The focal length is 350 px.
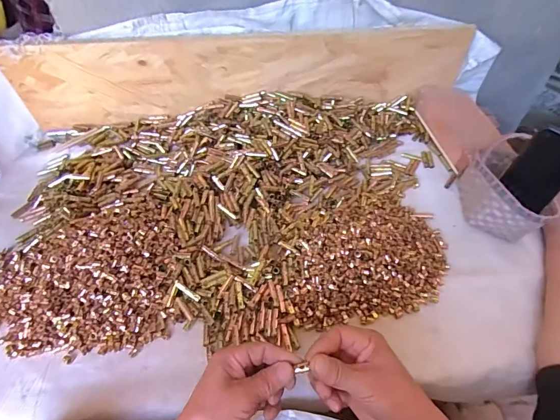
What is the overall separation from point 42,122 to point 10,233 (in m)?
0.285

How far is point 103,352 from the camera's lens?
485 millimetres

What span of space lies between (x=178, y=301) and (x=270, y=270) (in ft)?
0.458

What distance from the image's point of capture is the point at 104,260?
20.24 inches

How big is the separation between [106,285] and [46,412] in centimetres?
15.9

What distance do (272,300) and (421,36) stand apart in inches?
22.77

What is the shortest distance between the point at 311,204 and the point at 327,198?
0.035 m

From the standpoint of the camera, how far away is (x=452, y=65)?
2.431 feet

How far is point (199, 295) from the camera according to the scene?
509mm

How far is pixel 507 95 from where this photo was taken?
82.1 cm

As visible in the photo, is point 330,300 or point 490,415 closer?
point 330,300

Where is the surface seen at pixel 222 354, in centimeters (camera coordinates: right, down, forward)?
(-5.9, 15.0, 36.7)

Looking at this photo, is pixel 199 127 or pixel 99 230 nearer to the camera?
pixel 99 230

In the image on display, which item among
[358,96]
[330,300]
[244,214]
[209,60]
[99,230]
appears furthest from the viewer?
[358,96]

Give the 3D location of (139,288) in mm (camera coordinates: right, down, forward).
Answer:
(-201, 113, 515)

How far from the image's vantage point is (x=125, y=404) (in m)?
0.442

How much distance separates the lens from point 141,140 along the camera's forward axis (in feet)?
2.482

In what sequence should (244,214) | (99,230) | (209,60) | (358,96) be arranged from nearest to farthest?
(99,230) < (244,214) < (209,60) < (358,96)

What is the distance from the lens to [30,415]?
0.438 m

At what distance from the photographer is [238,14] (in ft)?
2.144

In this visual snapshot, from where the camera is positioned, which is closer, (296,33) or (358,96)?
(296,33)

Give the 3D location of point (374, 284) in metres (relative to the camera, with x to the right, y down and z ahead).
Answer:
(0.138, 0.108, 0.506)

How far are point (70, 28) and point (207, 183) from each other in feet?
1.294
